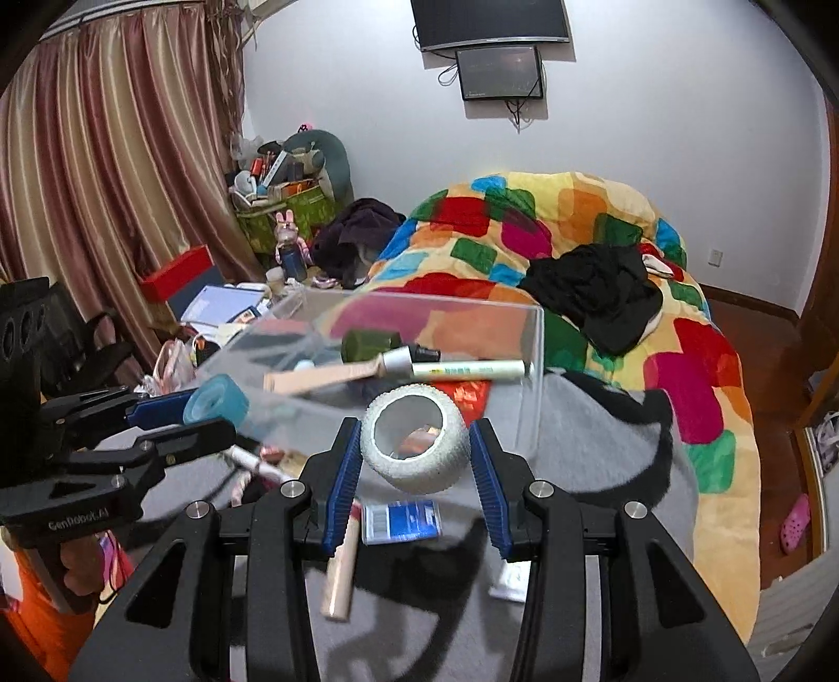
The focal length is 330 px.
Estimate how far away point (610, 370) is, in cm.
47.4
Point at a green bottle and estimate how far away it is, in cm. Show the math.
Position in the image: (370, 344)
Edge pixels: (340, 347), (401, 342)
Size in the image = √((401 − 340)² + (347 − 342)²) = 61 px
Physical size ≈ 6.1 cm
Depth = focal length × physical size ÷ size in the image = 330 × 6.1 ÷ 61 = 33.0 cm
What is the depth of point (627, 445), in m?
0.208
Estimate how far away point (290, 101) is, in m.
1.535
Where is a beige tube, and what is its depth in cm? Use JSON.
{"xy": [341, 572], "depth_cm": 15.2}
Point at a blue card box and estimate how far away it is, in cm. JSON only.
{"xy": [401, 522], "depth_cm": 18.5}
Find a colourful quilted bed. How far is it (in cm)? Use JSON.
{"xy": [577, 221], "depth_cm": 71.5}
